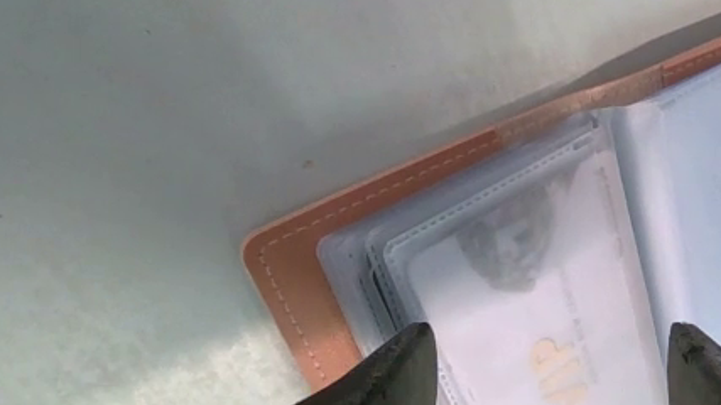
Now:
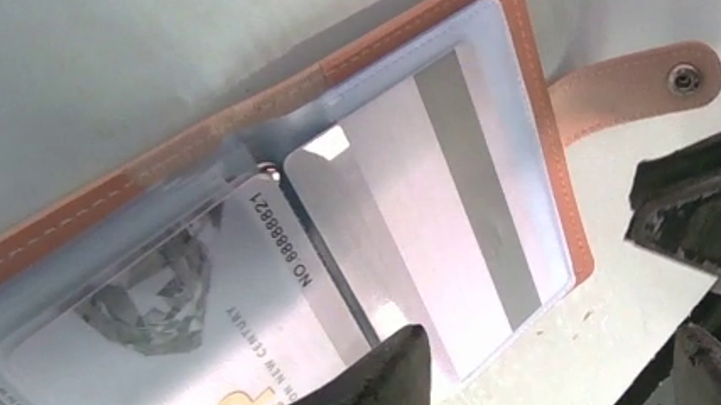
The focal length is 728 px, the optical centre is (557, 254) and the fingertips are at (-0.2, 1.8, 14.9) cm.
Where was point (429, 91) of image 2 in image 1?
out of view
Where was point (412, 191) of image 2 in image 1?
[709, 195]
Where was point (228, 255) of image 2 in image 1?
[569, 219]
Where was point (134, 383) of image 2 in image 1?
[480, 311]
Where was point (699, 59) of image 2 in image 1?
out of view
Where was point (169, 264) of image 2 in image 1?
[527, 215]
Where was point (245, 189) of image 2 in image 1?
[591, 163]
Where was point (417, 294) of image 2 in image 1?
[693, 291]
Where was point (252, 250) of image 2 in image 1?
[587, 218]
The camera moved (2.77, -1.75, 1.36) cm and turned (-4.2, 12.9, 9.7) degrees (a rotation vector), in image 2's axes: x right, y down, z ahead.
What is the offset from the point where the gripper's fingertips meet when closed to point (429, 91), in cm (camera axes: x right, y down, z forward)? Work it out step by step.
In image 1: out of view, so can't triangulate
Depth ≈ 17.1 cm
Right of the camera = (x - centre x) × depth / focal length = (429 - 557) × 17.1 / 728 = -3.0 cm
Down from the camera = (y - centre y) × depth / focal length = (91 - 254) × 17.1 / 728 = -3.8 cm
From the fingertips = (right, down, depth) - fingertips = (-3.0, -3.8, 17.1) - (-0.2, 1.8, 14.9) = (-2.8, -5.6, 2.2) cm
Between the fingers? no
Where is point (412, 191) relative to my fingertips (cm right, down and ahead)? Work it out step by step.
In image 1: (709, 195)
Lens distortion: small
Without the rotation = (709, 195) rotated by (4.2, -12.9, -9.7) degrees = (528, 132)
Parallax in x = 528 - 412 = 116 px
Pixels from centre = 528 - 557 = -29 px
Depth = (focal length × move right - pixels from centre × move ahead) / parallax = (728 × 2.77 - (-29) × 1.36) / 116 = (2016.56 - (-39.44)) / 116 = 2056 / 116 = 17.7 cm
Right of the camera = (x - centre x) × depth / focal length = (412 - 557) × 17.7 / 728 = -3.5 cm
Down from the camera = (y - centre y) × depth / focal length = (191 - 254) × 17.7 / 728 = -1.5 cm
From the fingertips = (right, down, depth) - fingertips = (-3.5, -1.5, 17.7) - (-0.2, 1.8, 14.9) = (-3.3, -3.3, 2.8) cm
Between the fingers? no
